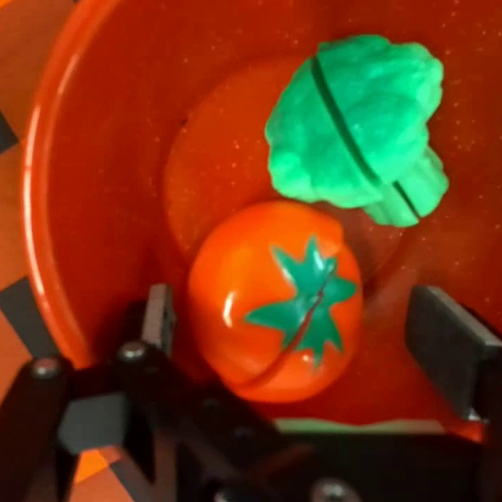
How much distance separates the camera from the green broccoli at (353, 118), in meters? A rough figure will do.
0.13 meters.
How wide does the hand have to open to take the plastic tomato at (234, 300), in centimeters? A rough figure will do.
5 centimeters.
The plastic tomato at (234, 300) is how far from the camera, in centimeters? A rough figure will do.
15 centimeters.
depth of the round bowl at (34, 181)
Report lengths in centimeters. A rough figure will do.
14 centimeters.
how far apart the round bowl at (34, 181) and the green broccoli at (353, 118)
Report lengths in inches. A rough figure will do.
3 inches.
